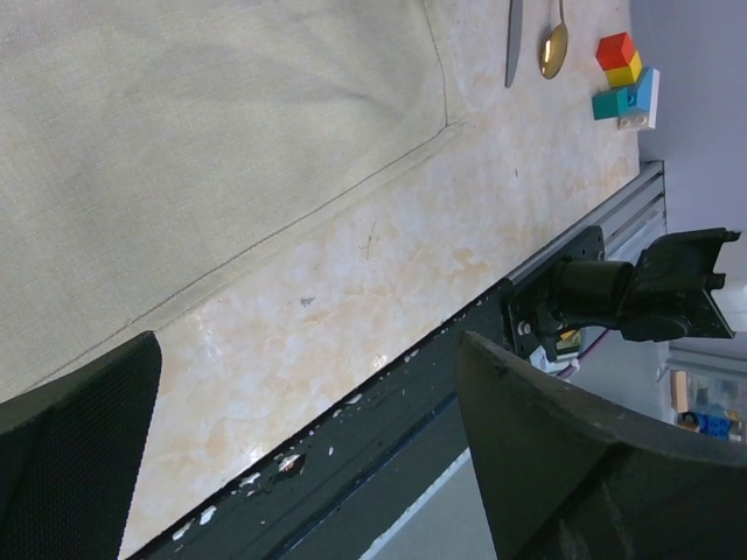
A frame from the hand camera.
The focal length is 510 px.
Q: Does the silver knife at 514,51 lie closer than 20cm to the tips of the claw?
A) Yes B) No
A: B
